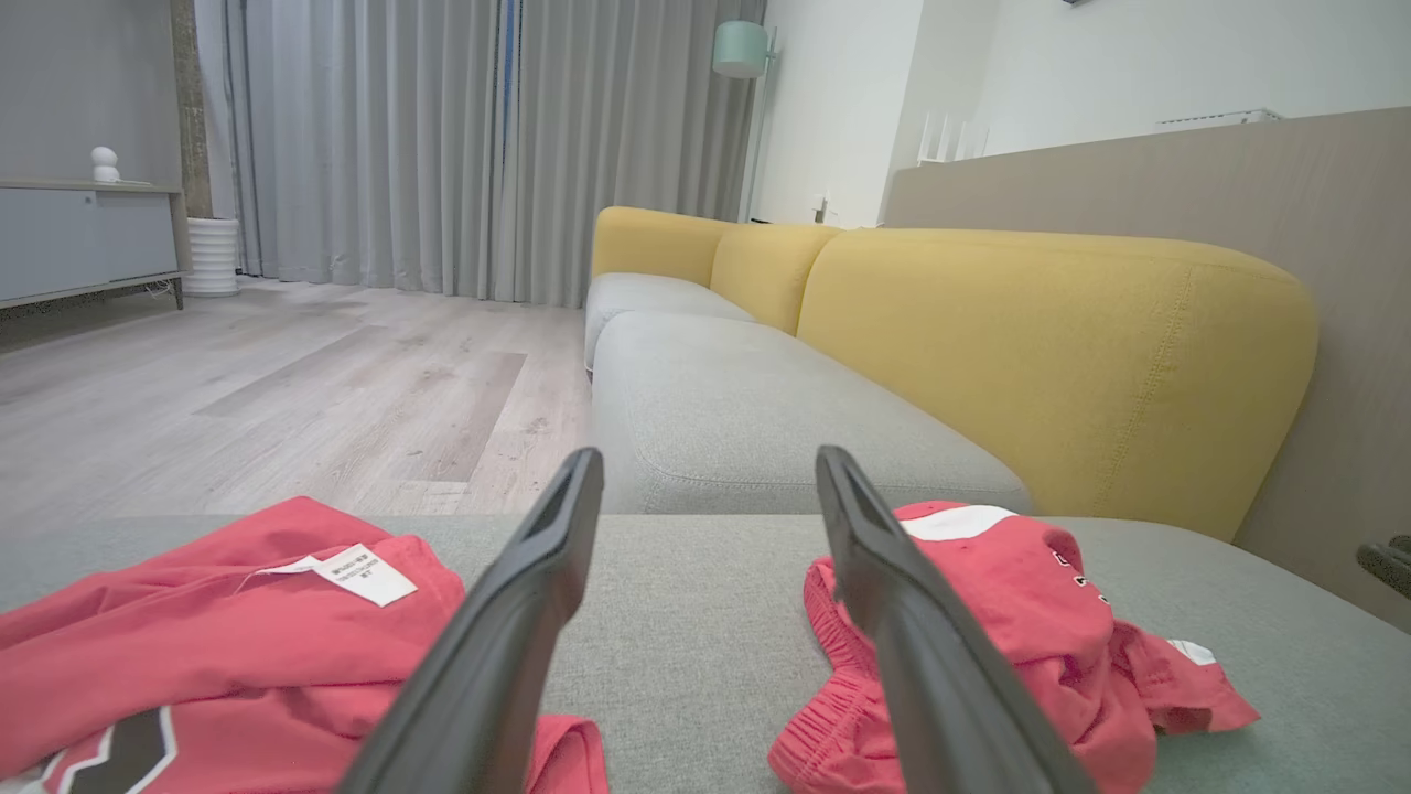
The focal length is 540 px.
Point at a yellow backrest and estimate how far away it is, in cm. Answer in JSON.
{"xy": [1105, 351], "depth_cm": 68.7}
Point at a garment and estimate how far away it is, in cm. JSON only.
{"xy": [1089, 648], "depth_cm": 21.0}
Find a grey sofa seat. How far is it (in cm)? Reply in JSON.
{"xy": [722, 400], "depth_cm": 76.8}
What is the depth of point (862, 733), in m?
0.212
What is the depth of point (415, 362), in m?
1.933
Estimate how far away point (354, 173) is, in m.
3.028
